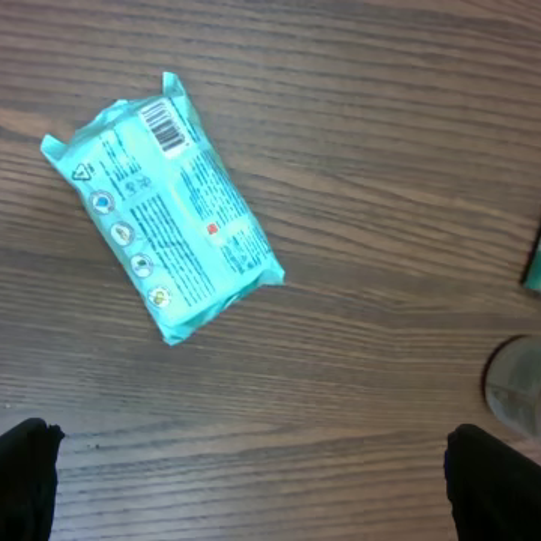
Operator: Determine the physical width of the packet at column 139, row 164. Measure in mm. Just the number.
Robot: 72
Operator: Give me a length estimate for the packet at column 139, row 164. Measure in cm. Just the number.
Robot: 12.4
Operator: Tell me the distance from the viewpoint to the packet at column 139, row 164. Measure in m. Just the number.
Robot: 0.254
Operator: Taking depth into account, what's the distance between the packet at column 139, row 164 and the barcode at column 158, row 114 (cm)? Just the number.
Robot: 2.7
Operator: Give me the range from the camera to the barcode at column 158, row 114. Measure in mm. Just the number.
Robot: 252
